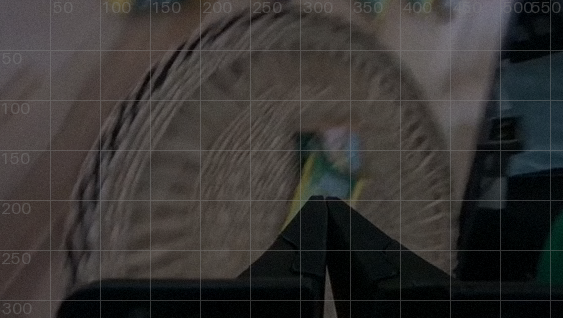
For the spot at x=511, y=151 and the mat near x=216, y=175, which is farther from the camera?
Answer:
The spot at x=511, y=151.
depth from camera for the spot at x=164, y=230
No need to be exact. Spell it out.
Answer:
Twenty centimetres.
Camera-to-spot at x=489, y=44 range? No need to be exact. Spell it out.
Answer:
Forty-five centimetres.
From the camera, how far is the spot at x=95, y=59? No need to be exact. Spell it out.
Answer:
Nineteen centimetres.
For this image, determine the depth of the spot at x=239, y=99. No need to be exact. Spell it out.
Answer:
Twenty-three centimetres.
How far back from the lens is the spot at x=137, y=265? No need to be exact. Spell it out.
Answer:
Nineteen centimetres.
